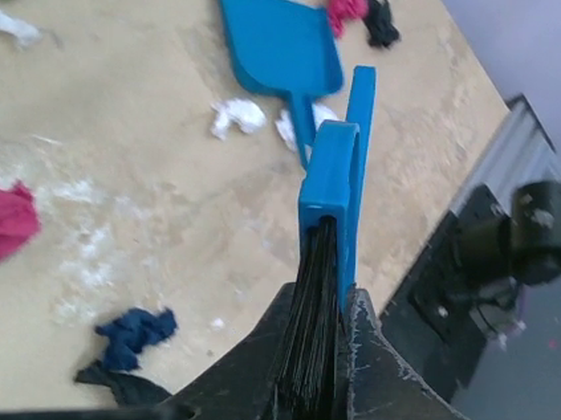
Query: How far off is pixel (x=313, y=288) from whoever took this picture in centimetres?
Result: About 9.8 cm.
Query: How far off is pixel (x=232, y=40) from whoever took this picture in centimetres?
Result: About 47.7 cm.
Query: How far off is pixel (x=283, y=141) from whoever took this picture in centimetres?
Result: About 50.4 cm.
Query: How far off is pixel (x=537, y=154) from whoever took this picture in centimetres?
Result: About 74.9 cm.
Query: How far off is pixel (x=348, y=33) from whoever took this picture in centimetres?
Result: About 59.0 cm.
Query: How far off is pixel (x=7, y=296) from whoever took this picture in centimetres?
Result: About 35.4 cm.
